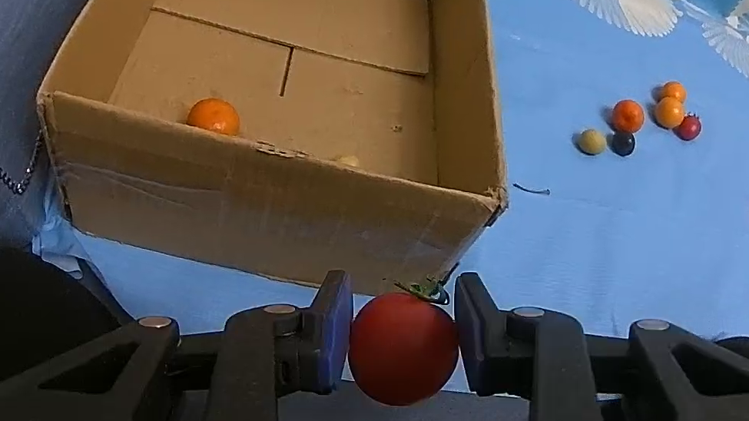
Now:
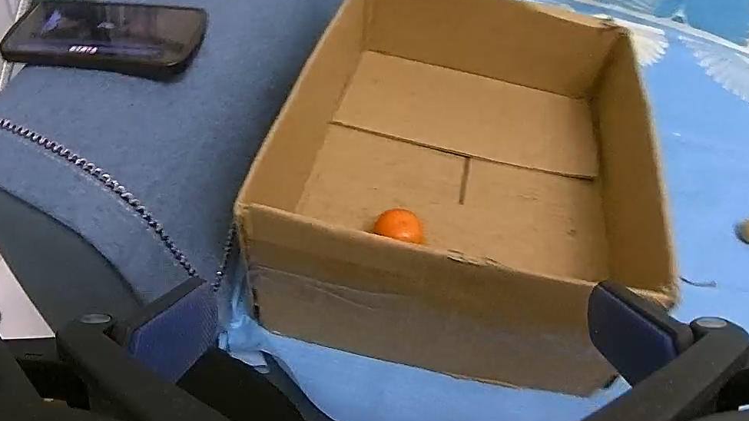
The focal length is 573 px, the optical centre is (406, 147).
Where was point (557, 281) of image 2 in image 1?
[375, 178]
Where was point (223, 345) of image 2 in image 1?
[37, 249]
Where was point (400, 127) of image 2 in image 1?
[223, 15]
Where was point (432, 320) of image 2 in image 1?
[244, 218]
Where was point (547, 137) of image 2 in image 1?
[377, 31]
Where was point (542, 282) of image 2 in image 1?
[358, 178]
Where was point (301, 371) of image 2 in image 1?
[113, 275]
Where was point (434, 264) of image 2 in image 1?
[242, 157]
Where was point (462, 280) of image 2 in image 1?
[272, 175]
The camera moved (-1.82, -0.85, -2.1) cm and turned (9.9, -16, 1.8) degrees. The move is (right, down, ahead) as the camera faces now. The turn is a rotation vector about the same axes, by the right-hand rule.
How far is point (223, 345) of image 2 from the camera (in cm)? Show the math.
Match in image 1: (37, 249)
Lens distortion: too large to triangulate
Depth by eye ≈ 38.8 cm
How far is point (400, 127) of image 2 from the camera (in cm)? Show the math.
Match in image 1: (223, 15)
Lens distortion: too large to triangulate
Depth by eye ≈ 54.9 cm
